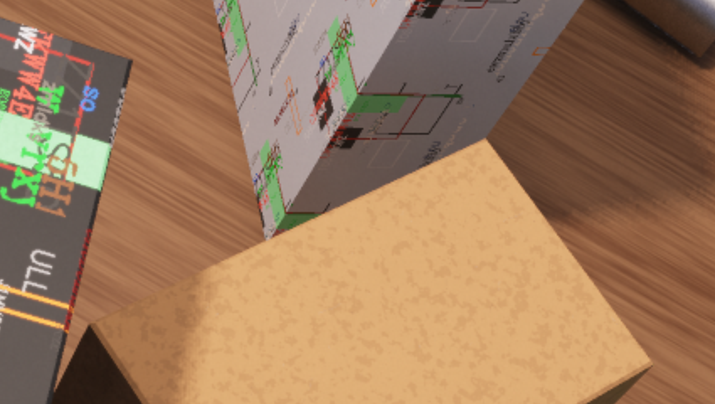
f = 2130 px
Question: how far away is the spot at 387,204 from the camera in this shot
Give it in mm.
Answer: ~433 mm.

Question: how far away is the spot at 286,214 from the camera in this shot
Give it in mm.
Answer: ~515 mm.

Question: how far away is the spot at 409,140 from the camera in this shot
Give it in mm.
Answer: ~496 mm.

